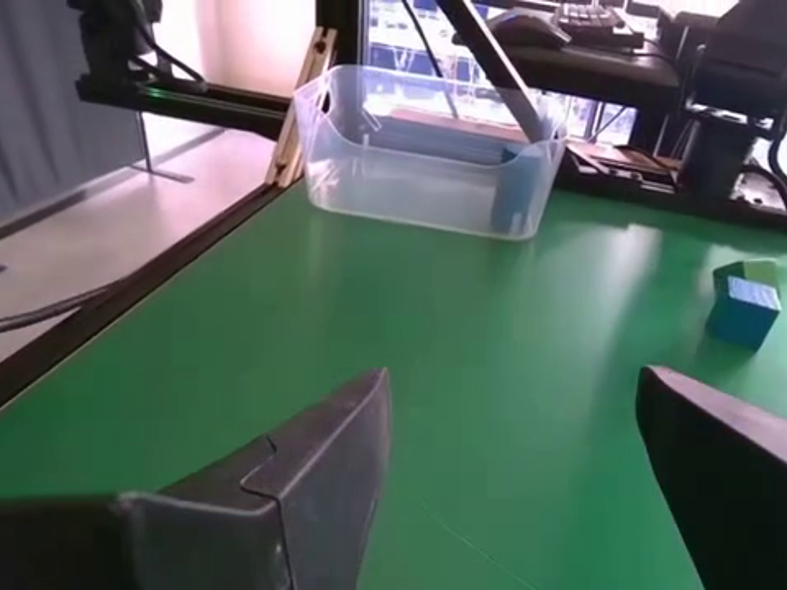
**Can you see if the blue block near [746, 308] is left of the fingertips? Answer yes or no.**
No.

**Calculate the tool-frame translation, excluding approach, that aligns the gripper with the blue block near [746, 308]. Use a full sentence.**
Move the gripper 15.2 cm to the right and 6.1 cm down.

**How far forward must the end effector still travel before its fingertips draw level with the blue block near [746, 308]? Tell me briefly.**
That'd be 19.9 cm.

